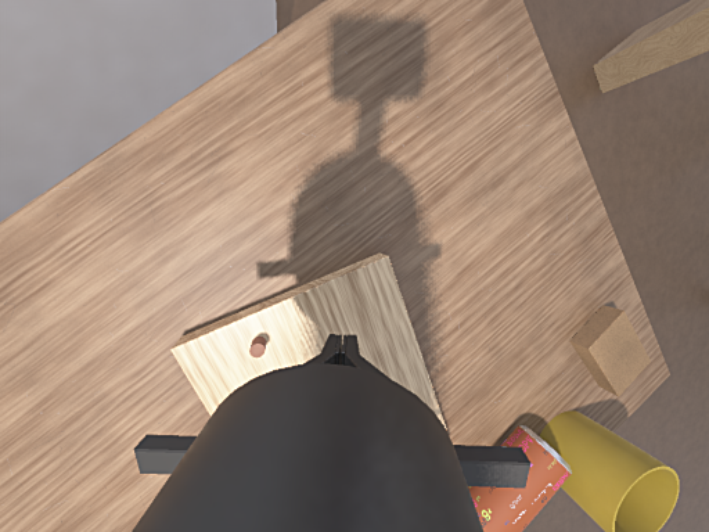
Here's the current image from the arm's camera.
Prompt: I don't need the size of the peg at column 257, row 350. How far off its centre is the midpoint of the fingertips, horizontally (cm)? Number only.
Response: 5.1

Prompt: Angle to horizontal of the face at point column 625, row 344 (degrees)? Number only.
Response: 0

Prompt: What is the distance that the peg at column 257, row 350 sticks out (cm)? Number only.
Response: 1.2

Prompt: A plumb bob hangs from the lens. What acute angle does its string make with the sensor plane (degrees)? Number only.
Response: 73

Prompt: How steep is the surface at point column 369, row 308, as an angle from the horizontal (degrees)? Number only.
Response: 0

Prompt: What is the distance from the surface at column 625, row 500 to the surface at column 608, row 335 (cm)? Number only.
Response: 17.7

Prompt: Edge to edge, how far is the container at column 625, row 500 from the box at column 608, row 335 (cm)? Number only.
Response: 3.8

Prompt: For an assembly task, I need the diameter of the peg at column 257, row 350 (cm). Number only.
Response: 1.0

